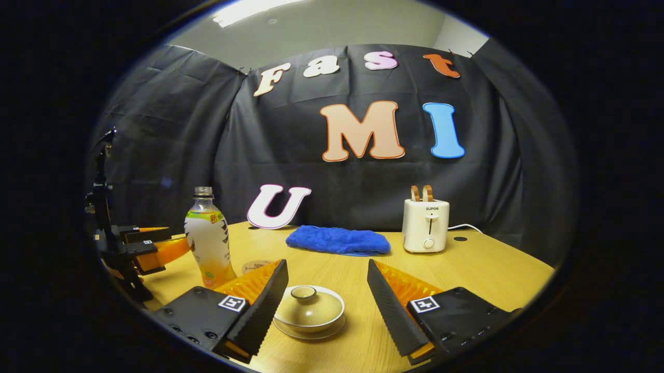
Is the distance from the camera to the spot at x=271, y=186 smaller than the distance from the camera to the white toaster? No
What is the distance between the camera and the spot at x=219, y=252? The z-distance from the camera to the spot at x=219, y=252 is 17.0 cm.
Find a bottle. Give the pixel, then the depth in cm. x=210, y=244, 16.0 cm
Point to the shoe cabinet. I don't see the shoe cabinet anywhere in the frame.
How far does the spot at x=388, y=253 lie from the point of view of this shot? In this image, the depth of the spot at x=388, y=253 is roughly 45.5 cm.
